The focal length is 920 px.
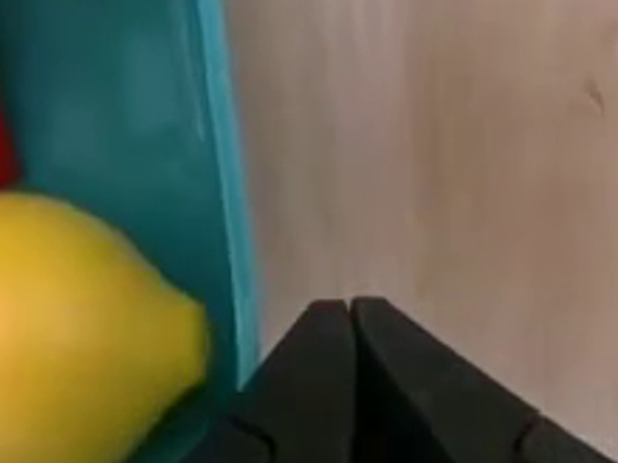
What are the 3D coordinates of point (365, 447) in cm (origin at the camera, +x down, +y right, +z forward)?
(2.0, 0.5, 8.8)

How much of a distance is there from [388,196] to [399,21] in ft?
0.09

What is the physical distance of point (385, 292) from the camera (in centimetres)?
14.1

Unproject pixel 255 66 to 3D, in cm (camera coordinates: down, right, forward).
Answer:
(-2.5, -0.8, 13.7)

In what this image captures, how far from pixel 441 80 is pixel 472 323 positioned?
37 millimetres

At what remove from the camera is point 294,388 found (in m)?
0.08

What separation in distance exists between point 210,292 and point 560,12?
6.7cm

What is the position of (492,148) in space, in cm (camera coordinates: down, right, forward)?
(-1.2, 2.7, 13.5)

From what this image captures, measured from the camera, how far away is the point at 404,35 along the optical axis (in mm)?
134

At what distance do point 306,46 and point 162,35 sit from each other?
0.02m

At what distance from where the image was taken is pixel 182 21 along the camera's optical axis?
0.14 m

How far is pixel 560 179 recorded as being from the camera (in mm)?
135

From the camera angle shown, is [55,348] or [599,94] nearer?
[55,348]

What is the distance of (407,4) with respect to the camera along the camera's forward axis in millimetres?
133

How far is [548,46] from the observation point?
5.18 inches

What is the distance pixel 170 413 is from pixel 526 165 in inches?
2.45

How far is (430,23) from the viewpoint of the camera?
133mm

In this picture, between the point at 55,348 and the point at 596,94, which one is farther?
the point at 596,94

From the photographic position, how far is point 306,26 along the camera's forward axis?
135 mm

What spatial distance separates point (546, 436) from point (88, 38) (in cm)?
9.3
